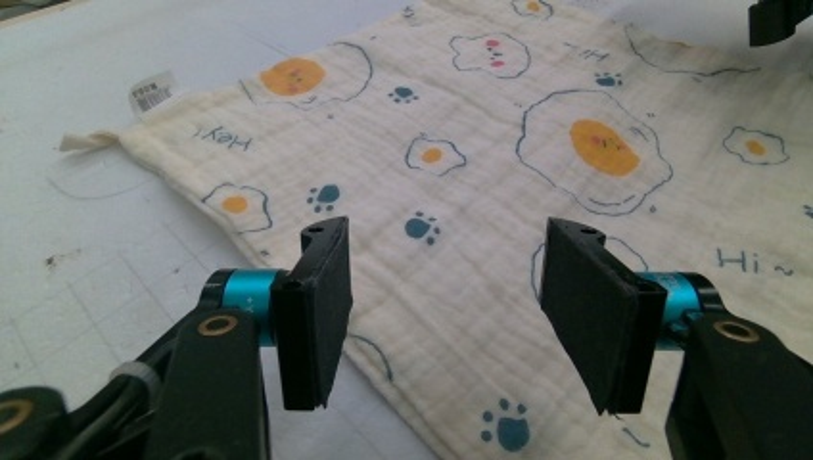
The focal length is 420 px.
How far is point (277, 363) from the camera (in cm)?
12.6
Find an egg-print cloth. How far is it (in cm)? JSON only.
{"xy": [491, 115], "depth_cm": 22.3}
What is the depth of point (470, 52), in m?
0.27
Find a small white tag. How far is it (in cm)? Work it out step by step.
Location: (154, 91)
Endpoints: (130, 106), (174, 78)
Apparent span = sqrt((174 - 130)**2 + (106 - 78)**2) = 52 px
Physical span ~ 3.1 cm
Depth = focal length * physical span / apparent span = 420 * 3.1 / 52 = 25.0 cm
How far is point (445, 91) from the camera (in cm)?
23.8
